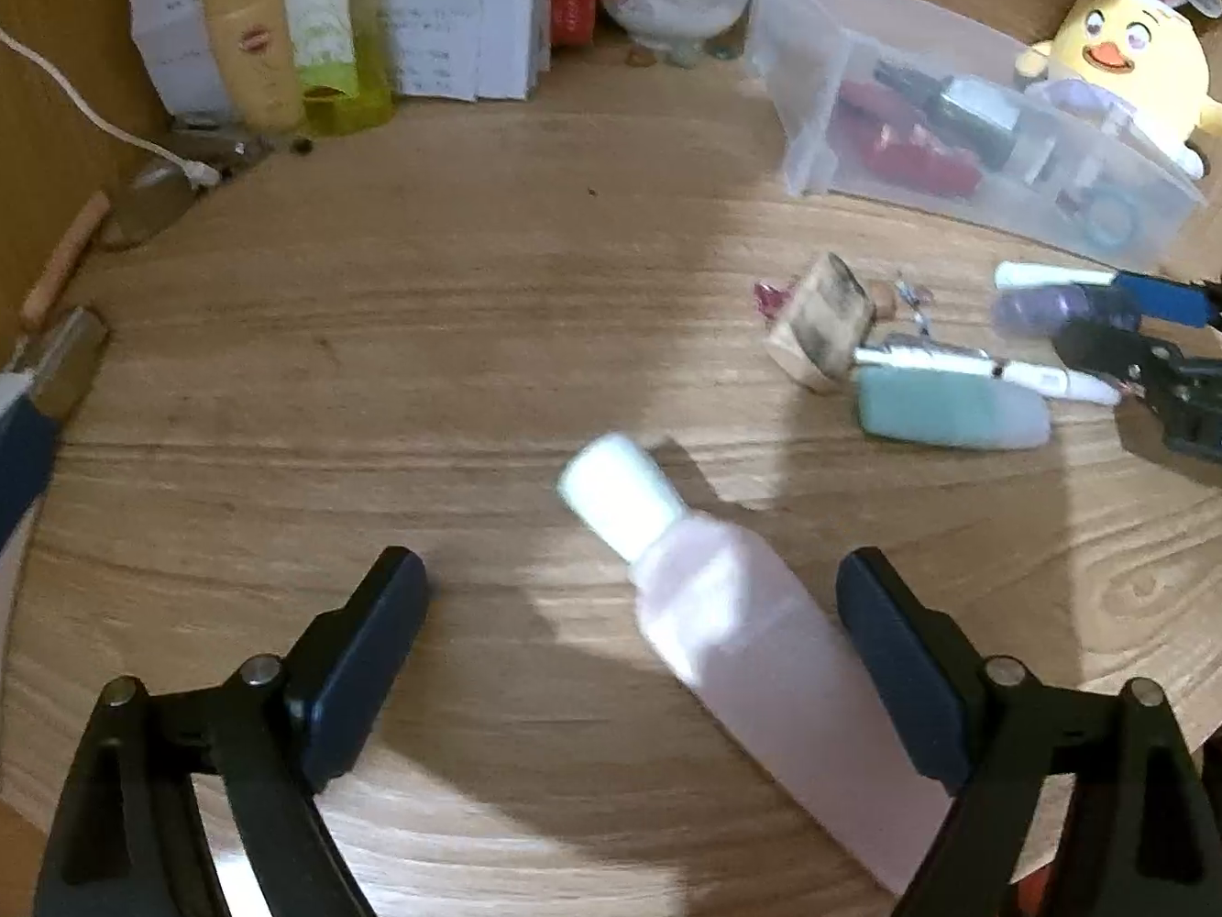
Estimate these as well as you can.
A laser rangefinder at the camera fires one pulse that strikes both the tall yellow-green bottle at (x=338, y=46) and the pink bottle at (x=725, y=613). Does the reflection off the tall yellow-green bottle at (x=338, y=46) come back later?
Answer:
yes
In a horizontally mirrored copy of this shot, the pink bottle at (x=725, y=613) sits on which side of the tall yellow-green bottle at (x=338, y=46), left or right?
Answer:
left
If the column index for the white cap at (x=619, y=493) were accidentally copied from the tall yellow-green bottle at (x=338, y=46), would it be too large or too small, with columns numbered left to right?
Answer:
too small
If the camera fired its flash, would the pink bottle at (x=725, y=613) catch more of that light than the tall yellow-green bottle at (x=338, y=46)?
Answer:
yes
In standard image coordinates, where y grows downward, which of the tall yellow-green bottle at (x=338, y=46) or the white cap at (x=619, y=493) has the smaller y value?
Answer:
the tall yellow-green bottle
